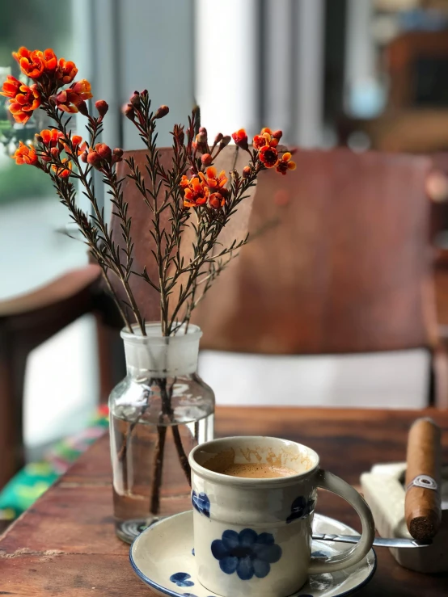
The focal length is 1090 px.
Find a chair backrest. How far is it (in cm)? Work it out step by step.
Position in the image: (319, 259)
Opposite edges: (134, 288), (428, 240)
Apparent size = √((428 − 134)² + (288 − 240)²) = 298 px
Physical size ≈ 43.0 cm
Depth = focal length × physical size / apparent size = 1090 × 43.0 / 298 = 157.3 cm
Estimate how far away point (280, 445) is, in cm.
68.4
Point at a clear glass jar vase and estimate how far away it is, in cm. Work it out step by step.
Position in the image: (156, 426)
Opposite edges: (130, 541), (180, 328)
Apparent size = √((180 − 130)² + (541 − 328)²) = 219 px
Physical size ≈ 14.9 cm
Depth = focal length × physical size / apparent size = 1090 × 14.9 / 219 = 74.2 cm
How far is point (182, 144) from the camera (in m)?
0.67
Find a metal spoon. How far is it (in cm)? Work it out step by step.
Position in the image: (375, 542)
Opposite edges: (313, 536), (429, 544)
Apparent size = √((429 − 313)² + (544 − 536)²) = 116 px
Physical size ≈ 7.4 cm
Depth = focal length × physical size / apparent size = 1090 × 7.4 / 116 = 69.5 cm
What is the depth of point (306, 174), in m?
1.54
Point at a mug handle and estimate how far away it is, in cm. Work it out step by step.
Position in the image: (365, 519)
Opposite edges: (344, 567), (345, 482)
Apparent size = √((345 − 344)² + (567 − 482)²) = 85 px
Physical size ≈ 5.0 cm
Depth = focal length × physical size / apparent size = 1090 × 5.0 / 85 = 64.1 cm
